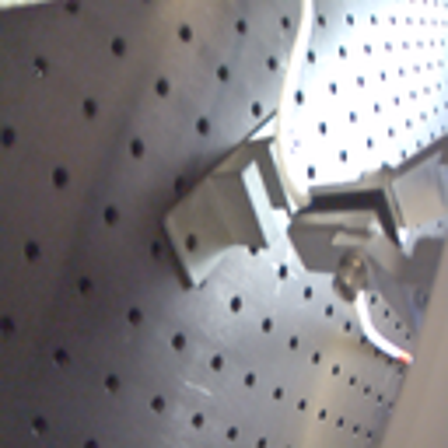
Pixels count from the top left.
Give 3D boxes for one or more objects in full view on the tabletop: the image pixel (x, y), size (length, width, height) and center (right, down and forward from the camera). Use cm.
1. metal bracket: [243, 201], [7.0, 3.9, 2.8], [0.9, -0.6, 17.0] cm

